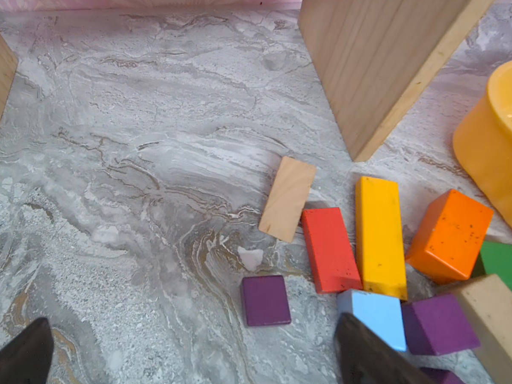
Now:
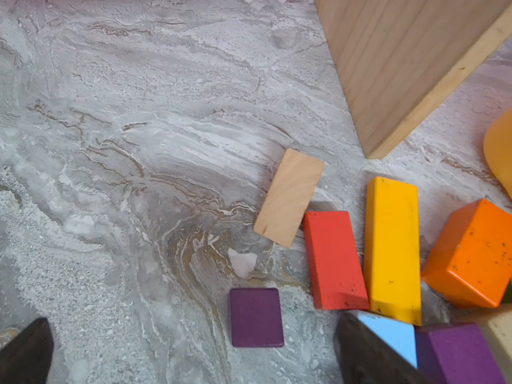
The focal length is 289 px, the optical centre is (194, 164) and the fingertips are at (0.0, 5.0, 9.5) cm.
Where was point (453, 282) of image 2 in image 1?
[431, 261]
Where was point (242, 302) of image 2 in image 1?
[253, 288]
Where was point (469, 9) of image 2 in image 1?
[418, 36]
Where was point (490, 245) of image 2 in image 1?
[460, 227]
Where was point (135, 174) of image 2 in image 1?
[152, 187]
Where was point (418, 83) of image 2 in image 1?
[387, 96]
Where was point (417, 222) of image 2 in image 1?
[399, 213]
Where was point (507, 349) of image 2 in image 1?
[478, 312]
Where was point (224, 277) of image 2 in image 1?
[235, 271]
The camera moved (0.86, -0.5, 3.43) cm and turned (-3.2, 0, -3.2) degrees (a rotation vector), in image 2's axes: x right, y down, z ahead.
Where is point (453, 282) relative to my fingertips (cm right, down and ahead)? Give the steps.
Match in image 1: (431, 261)
Lens distortion: small
Corrected for the turn = (431, 261) rotated by (3.2, 0, 3.2) degrees = (421, 256)
Shift in x = 421 - 453 = -32 px
Pixels from centre = 421 - 194 = 227 px
Depth = (focal length × move right - pixels from centre × move ahead) / shift = (289 × 0.86 - 227 × 3.43) / (-32) = (248.54 - 778.61) / (-32) = -530.07 / (-32) = 16.6 cm
Right of the camera ≈ 15.0 cm
Down from the camera ≈ 6.4 cm
Offset = (right, down, depth) - fingertips = (15.0, 6.4, 16.6) - (0.0, 5.0, 9.5) = (15.0, 1.4, 7.1) cm
Would the fingertips close on that exact spot? no
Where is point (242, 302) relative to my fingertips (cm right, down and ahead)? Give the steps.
Match in image 1: (253, 288)
Lens distortion: small
Corrected for the turn = (253, 288) rotated by (3.2, 0, 3.2) degrees = (245, 272)
Shift in y = 272 - 302 = -30 px
Pixels from centre = 272 - 164 = 108 px
Depth = (focal length × move down - pixels from centre × move ahead) / shift = (289 × (-0.5) - 108 × 3.43) / (-30) = (-144.5 - 370.44) / (-30) = -514.94 / (-30) = 17.2 cm
Right of the camera ≈ 2.9 cm
Down from the camera ≈ 7.6 cm
Offset = (right, down, depth) - fingertips = (2.9, 7.6, 17.2) - (0.0, 5.0, 9.5) = (2.9, 2.6, 7.7) cm
Would the fingertips close on that exact spot? no
